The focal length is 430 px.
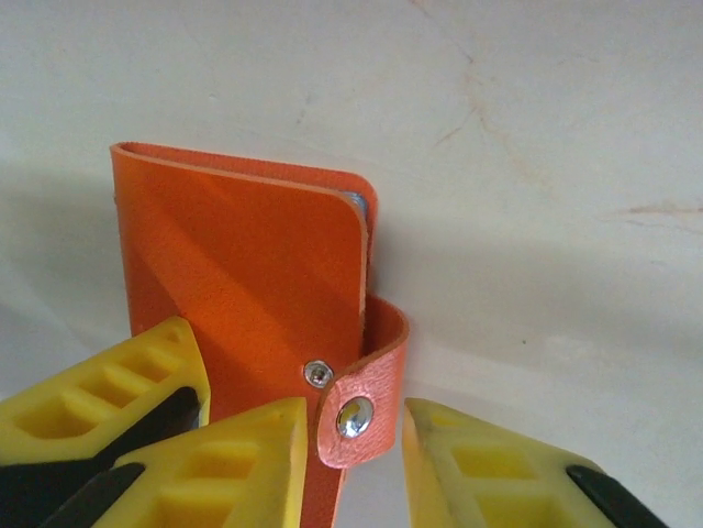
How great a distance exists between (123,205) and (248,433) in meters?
0.07

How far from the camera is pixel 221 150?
111 mm

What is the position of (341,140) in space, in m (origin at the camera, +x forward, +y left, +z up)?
(0.101, 0.002, 0.029)

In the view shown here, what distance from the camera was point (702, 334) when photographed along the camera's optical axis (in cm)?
9.2

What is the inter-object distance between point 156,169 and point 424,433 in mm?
83

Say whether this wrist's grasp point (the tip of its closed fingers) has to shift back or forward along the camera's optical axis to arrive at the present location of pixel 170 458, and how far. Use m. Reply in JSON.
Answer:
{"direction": "back", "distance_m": 0.028}

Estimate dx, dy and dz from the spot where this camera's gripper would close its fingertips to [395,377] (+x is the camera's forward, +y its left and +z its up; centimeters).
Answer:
(0.5, -0.9, 0.8)

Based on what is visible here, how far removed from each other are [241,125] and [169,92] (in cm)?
2.2

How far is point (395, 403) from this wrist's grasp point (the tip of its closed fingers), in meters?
0.01

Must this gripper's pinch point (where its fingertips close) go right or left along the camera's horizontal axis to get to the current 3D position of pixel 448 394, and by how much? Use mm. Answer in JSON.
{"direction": "right", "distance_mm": 25}

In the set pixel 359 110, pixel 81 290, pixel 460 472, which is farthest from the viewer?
pixel 81 290

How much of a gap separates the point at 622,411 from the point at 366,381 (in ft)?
0.21

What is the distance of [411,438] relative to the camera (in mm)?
84

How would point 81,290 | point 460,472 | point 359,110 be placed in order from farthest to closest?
point 81,290, point 359,110, point 460,472

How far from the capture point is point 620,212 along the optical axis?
0.291 feet

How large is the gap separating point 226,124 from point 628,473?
0.13 meters

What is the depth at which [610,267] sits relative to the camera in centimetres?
9.3

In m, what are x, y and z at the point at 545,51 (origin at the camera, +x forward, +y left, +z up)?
(0.083, -0.038, 0.041)

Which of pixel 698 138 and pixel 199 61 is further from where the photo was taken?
pixel 199 61

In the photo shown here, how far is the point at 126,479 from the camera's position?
6.1cm

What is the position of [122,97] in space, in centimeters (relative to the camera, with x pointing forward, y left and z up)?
(11.5, 6.1, 4.5)

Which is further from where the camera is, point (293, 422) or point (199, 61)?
point (199, 61)

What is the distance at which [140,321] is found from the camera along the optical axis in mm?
122

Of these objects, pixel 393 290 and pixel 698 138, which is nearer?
pixel 698 138

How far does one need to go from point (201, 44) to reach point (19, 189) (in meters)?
0.08

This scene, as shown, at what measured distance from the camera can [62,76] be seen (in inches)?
4.67

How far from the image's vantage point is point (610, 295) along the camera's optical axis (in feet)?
0.31
